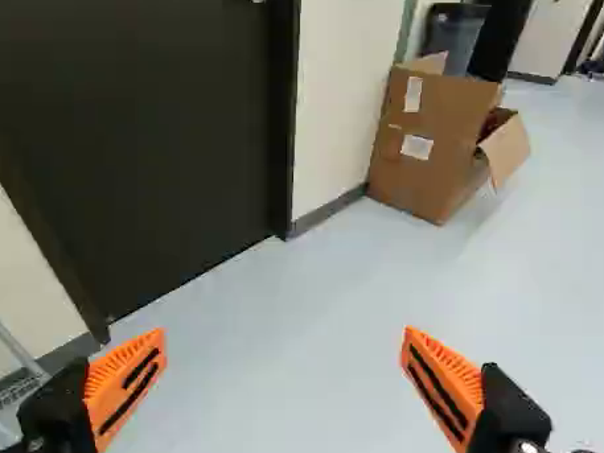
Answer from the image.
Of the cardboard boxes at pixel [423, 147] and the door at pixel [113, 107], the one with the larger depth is the cardboard boxes.
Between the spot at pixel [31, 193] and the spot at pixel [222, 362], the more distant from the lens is the spot at pixel [222, 362].
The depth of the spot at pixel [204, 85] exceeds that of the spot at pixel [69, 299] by 0.160 metres.
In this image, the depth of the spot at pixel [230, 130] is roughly 1.228 metres.
